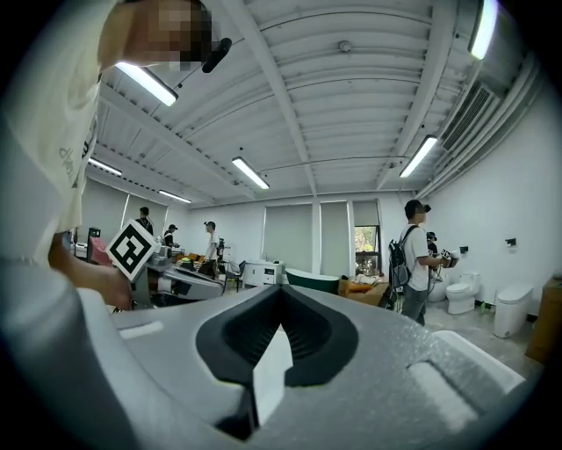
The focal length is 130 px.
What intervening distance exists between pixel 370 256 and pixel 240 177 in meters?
3.97

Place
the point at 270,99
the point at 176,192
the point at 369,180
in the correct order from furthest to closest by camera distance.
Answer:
the point at 176,192, the point at 369,180, the point at 270,99

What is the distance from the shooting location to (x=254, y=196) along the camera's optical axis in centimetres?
401.7

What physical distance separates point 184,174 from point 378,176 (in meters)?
4.85

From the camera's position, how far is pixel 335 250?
3318 mm

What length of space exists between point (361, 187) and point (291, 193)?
188.6 centimetres

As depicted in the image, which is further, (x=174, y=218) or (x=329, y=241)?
(x=174, y=218)

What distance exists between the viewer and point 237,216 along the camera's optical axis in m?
4.41

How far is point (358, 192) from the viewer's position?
3.33 metres

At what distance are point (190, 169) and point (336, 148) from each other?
10.674 feet

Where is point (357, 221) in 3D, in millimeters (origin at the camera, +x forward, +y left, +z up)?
(3317, -2055, 29)

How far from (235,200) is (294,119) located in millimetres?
3450

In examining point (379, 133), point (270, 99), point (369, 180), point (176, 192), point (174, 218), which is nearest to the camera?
point (270, 99)

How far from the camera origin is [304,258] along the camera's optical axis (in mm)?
3516

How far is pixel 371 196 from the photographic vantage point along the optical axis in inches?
124.98

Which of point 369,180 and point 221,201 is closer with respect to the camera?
point 369,180

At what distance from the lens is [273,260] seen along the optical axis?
12.376 feet

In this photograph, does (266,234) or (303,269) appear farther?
(266,234)

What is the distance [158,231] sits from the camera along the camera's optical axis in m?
4.10

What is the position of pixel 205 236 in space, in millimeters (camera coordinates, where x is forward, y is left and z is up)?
(4678, 2893, -563)

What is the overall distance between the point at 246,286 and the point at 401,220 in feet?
14.90

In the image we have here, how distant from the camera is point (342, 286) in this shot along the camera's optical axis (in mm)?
2413

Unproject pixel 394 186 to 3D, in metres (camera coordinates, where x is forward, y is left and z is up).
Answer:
(2.758, -2.895, 0.906)
